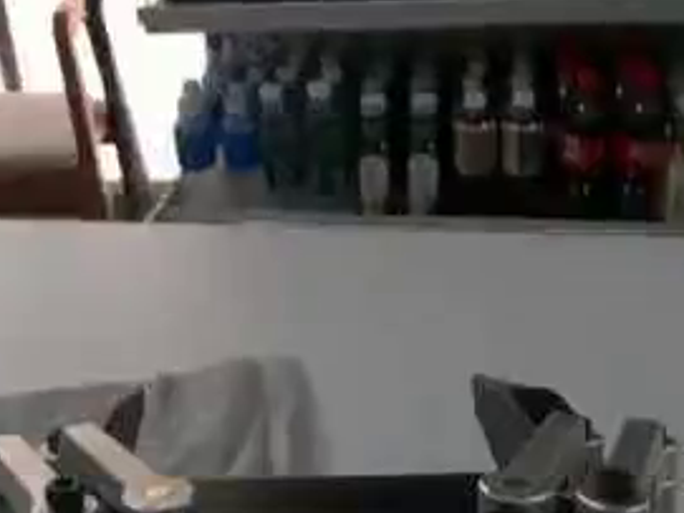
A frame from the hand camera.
> What depth does the camera see pixel 182,294 at? Use feet.
Depth: 1.4 feet.
> Find the depth of pixel 319,24. Use feet.
It's roughly 3.8 feet from the lens.
> I want to know how far pixel 122,29 is from pixel 402,104. Use feet.
I get 3.0 feet.
> What depth does the camera see pixel 34,117 at? Use feet.
4.9 feet, roughly.
